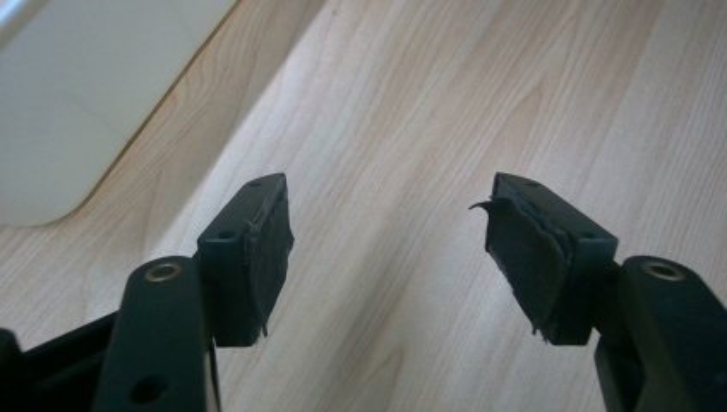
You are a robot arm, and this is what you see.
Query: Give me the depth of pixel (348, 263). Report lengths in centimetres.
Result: Around 16.2 cm.
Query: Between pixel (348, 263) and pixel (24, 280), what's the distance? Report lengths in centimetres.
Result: That's roughly 14.0 cm.
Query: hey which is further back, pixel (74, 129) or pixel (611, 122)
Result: Probably pixel (611, 122).
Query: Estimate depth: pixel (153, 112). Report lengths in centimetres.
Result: Depth: 18.2 cm.
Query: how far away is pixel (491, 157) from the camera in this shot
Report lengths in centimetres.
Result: 17.6 cm.
